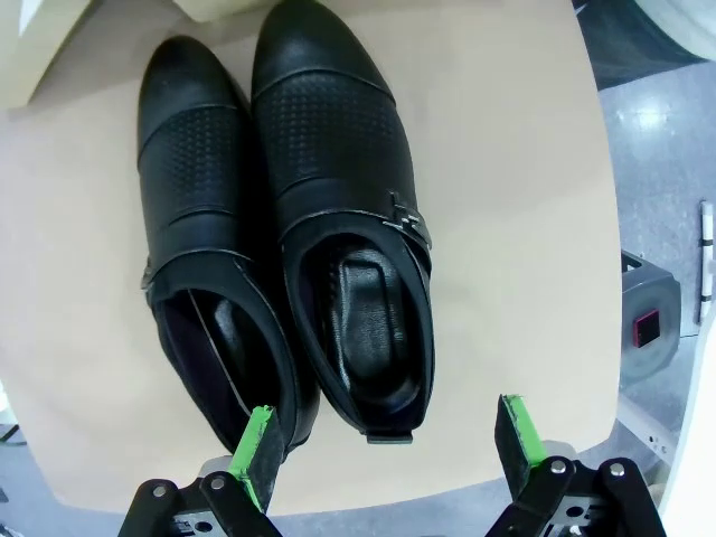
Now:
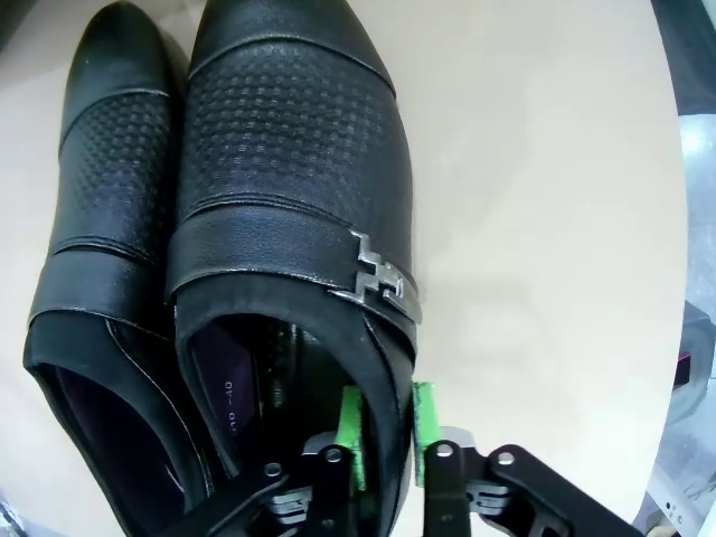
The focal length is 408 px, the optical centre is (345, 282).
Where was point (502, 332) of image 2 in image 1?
[483, 263]
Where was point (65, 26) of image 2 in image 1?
[114, 51]
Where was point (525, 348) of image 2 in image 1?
[501, 274]
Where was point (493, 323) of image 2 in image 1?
[476, 257]
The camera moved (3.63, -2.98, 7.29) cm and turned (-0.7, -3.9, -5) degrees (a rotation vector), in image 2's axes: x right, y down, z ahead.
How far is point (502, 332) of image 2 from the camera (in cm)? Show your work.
Same point in image 1: (483, 263)
Lens distortion: too large to triangulate
Depth ≈ 17.8 cm
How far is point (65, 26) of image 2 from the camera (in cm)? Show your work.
Same point in image 1: (114, 51)
Lens distortion: too large to triangulate
Depth ≈ 17.9 cm
